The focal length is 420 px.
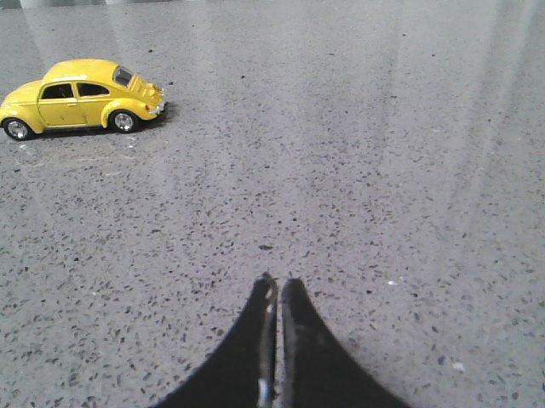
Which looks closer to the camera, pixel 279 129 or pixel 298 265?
pixel 298 265

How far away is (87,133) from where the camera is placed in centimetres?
28.8

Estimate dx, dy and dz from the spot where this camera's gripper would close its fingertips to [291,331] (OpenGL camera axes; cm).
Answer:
(0.3, 0.4, 3.2)

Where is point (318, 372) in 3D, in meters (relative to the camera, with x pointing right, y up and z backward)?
(0.007, -0.030, -0.070)

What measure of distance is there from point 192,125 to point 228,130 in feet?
0.092

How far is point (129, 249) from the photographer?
193mm

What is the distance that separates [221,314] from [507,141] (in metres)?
0.201

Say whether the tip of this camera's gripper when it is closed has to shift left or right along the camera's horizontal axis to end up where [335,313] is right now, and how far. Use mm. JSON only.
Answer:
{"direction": "right", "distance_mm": 22}

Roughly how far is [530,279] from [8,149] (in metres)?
0.304

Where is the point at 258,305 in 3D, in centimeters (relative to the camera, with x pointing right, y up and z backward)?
(-0.4, -2.5, -9.6)

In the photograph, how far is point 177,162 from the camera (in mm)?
251

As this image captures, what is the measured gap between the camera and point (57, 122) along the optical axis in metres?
0.279

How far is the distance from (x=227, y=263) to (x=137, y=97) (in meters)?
0.153

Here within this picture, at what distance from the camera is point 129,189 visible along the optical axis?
0.760 ft

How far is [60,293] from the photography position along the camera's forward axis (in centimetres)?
17.4

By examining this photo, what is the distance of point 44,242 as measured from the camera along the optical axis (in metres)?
0.200

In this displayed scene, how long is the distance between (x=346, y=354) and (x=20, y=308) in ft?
0.488

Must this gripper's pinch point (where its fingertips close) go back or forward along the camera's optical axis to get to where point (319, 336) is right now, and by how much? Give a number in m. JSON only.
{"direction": "back", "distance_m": 0.035}

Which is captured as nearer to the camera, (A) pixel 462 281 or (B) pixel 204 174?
(A) pixel 462 281

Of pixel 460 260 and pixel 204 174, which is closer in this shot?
pixel 460 260

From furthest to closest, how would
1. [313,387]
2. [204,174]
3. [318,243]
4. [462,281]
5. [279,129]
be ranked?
1. [279,129]
2. [204,174]
3. [318,243]
4. [462,281]
5. [313,387]

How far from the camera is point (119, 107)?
273mm

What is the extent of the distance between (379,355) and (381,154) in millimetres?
133

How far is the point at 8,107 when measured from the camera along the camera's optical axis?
274 mm

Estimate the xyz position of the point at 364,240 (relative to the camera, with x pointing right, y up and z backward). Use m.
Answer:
(0.041, -0.021, -0.191)

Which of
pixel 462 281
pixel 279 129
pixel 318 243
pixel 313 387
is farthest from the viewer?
pixel 279 129

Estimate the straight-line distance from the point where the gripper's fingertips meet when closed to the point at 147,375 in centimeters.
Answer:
6.0
